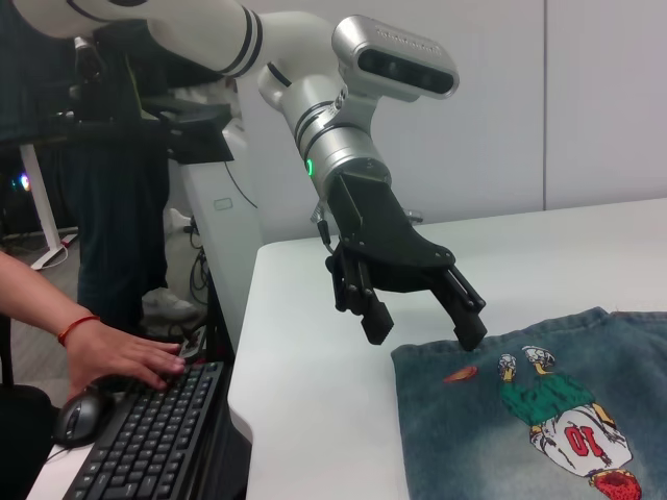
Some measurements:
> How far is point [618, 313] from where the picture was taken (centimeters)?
54.0
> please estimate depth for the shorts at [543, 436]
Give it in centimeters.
40.3
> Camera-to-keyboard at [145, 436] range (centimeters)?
76.5
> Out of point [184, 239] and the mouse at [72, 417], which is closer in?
mouse at [72, 417]
